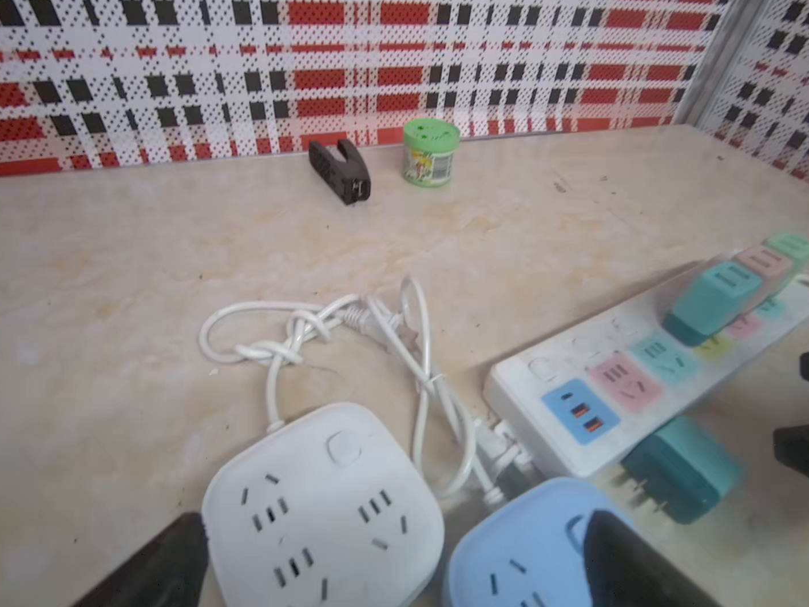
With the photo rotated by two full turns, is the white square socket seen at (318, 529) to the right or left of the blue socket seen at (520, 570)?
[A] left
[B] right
[A]
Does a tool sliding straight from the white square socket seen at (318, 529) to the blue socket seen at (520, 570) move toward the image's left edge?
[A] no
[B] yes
[A]
